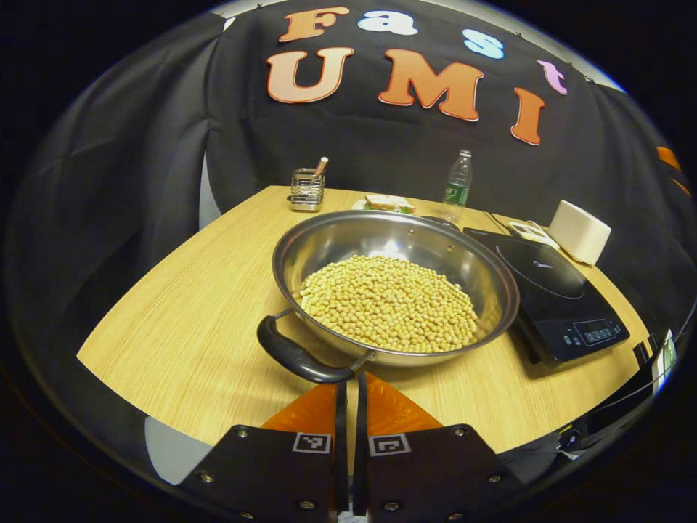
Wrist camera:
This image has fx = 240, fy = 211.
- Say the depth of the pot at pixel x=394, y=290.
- Around 10.7 inches.
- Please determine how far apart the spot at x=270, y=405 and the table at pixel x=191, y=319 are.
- Around 6.0 inches.
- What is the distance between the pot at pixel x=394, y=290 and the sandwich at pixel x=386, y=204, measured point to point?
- Around 12.2 inches.
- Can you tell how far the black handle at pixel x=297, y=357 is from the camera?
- Around 4.8 inches.
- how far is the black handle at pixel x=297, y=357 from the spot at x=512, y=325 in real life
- Around 10.8 inches.
